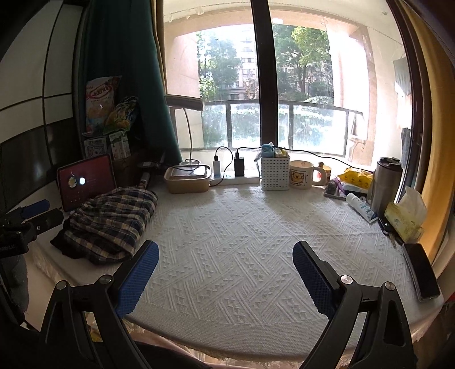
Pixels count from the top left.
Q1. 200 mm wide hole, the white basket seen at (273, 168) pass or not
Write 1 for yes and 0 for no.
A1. 1

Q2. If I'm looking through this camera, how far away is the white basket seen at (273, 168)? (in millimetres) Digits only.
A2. 545

